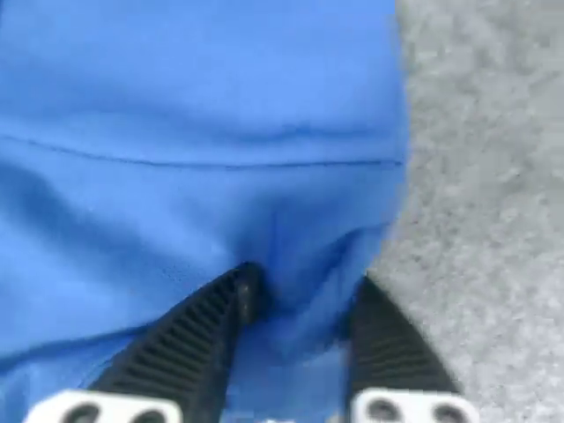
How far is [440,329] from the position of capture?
13.2 cm

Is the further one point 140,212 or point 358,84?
point 140,212

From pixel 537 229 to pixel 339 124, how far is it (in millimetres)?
70

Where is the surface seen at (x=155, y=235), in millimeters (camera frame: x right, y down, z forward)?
(-43, 7, 127)

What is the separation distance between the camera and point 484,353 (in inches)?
5.39

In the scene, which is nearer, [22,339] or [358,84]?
[358,84]

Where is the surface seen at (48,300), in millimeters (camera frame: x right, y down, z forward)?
(-80, 29, 131)

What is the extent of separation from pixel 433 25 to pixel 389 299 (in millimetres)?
72

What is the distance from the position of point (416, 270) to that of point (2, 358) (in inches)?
5.70

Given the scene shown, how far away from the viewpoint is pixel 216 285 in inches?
4.48

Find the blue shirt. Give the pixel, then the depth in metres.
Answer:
[221,106], 0.111 metres

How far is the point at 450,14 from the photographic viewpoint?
100 mm

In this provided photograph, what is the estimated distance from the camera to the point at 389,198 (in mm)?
113

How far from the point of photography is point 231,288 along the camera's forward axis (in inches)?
4.53

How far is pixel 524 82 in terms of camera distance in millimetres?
107

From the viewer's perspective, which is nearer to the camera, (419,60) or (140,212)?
(419,60)

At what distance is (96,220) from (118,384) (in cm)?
6.2

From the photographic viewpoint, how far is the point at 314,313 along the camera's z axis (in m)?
0.122
